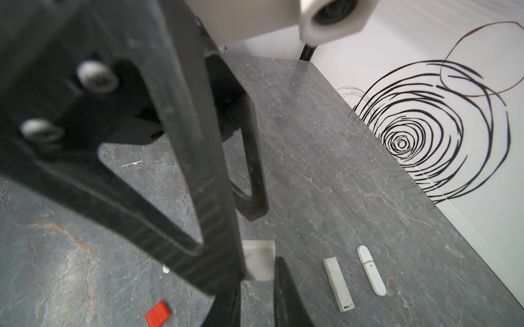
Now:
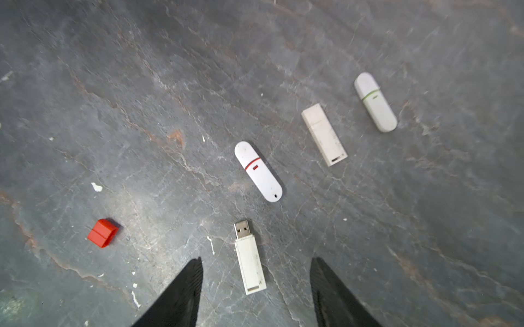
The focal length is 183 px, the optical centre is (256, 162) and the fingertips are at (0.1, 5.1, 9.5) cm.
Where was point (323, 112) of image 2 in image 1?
[338, 264]
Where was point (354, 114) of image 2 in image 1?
[357, 273]
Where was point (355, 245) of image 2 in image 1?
out of view
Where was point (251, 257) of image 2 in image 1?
out of view
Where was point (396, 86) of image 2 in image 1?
[383, 261]
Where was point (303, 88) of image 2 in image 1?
[325, 241]
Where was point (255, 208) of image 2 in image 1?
out of view
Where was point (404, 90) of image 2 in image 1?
[388, 266]
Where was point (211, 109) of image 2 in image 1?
[263, 235]
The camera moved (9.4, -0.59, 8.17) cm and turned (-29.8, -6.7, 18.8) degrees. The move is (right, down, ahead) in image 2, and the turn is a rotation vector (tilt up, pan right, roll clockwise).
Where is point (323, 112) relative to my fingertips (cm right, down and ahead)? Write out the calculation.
Same point in image 1: (338, 264)
Lens distortion: small
With the camera's turn undone = (338, 264) rotated by (29.8, 6.7, -18.8) degrees = (368, 131)
Disparity in x = 368 − 323 = 45 px
Pixels from centre = 368 − 256 = 112 px
Depth = (focal length × move right − pixels from centre × move ahead) ÷ disparity = (183 × 9.4 − 112 × 8.17) ÷ 45 = (1720.2 − 915.04) ÷ 45 = 805.16 ÷ 45 = 17.9 cm
Right of the camera ≈ 6.5 cm
Down from the camera ≈ -4.6 cm
Offset = (right, down, depth) − fingertips = (6.5, -4.6, 17.9) − (0.1, 5.1, 9.5) = (6.4, -9.7, 8.4) cm
Would closing now pinch that exact spot? no
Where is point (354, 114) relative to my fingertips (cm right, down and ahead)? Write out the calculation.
Same point in image 1: (357, 273)
Lens distortion: small
With the camera's turn undone = (357, 273) rotated by (29.8, 6.7, -18.8) degrees = (388, 133)
Disparity in x = 388 − 354 = 34 px
Pixels from centre = 388 − 256 = 132 px
Depth = (focal length × move right − pixels from centre × move ahead) ÷ disparity = (183 × 9.4 − 132 × 8.17) ÷ 34 = (1720.2 − 1078.44) ÷ 34 = 641.76 ÷ 34 = 18.9 cm
Right of the camera ≈ 10.1 cm
Down from the camera ≈ -4.6 cm
Offset = (right, down, depth) − fingertips = (10.1, -4.6, 18.9) − (0.1, 5.1, 9.5) = (10.0, -9.7, 9.4) cm
Would closing now pinch that exact spot? no
